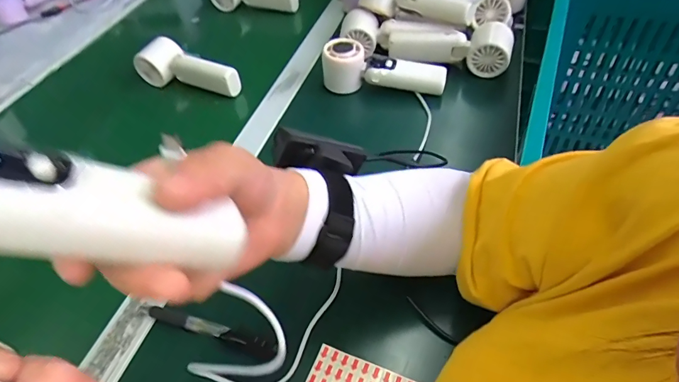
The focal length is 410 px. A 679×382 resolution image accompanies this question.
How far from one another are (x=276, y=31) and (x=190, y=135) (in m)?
0.286

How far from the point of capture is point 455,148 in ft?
1.971

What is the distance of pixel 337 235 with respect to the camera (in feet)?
0.905

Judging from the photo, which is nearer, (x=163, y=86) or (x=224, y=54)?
(x=163, y=86)

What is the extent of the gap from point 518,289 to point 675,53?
0.558 meters

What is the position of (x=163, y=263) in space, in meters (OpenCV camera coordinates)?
(-0.069, 0.028, 0.162)

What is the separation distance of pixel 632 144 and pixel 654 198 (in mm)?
35

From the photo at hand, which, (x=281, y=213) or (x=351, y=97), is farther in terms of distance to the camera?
(x=351, y=97)

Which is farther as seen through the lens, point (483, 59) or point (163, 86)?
point (163, 86)

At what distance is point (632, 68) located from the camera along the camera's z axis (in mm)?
650

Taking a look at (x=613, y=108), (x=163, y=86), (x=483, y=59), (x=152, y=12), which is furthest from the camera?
(x=152, y=12)

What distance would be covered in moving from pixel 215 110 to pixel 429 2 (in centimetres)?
35.2

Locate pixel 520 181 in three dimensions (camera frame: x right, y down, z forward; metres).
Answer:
(0.122, -0.006, 0.279)

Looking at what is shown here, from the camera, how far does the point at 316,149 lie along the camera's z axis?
0.981ft

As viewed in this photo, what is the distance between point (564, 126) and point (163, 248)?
811 millimetres

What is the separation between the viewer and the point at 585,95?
2.397ft

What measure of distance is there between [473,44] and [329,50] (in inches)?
7.60

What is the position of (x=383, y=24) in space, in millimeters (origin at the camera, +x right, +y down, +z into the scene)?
(66, -249, 619)

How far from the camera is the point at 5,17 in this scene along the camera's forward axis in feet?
2.712

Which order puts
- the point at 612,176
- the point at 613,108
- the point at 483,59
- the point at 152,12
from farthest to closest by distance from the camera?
1. the point at 152,12
2. the point at 613,108
3. the point at 483,59
4. the point at 612,176

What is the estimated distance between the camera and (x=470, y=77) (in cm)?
57.6

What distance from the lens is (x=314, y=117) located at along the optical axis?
615mm

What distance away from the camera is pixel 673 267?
0.179m
